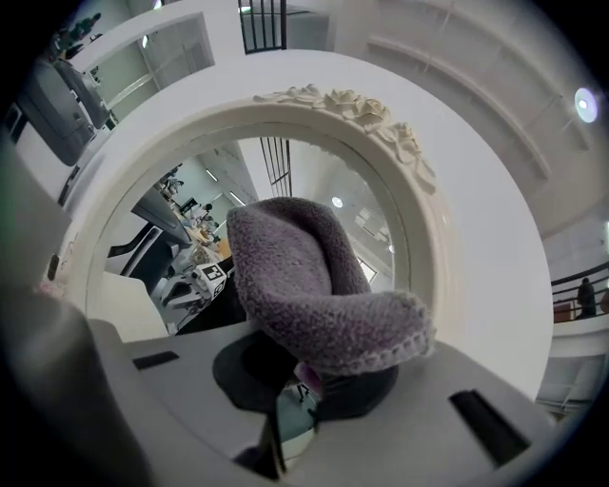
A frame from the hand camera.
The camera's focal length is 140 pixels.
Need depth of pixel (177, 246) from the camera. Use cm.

77.0

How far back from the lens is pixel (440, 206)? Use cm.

11.5

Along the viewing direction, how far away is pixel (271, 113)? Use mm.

186

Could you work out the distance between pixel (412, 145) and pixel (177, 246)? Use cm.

118.5

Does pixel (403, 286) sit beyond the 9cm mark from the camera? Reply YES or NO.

YES.

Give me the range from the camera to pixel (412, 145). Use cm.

13.4

